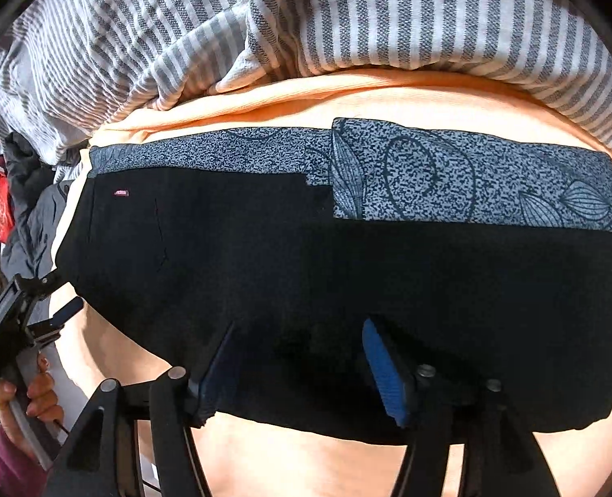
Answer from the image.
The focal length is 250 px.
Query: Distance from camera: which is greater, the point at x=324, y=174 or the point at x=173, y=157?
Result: The point at x=173, y=157.
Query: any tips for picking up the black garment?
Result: Pinch a fold of it gently and lift slowly so the orange fabric underneath doesn't come along.
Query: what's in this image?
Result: A black garment with a grey-blue patterned band lies on light orange fabric, with striped cloth above it and black gripper jaws at the bottom edge.
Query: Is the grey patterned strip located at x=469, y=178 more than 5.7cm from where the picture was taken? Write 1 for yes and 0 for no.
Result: 1
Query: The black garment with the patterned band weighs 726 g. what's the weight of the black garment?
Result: 726 g
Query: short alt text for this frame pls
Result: Grippers over a black garment on orange fabric
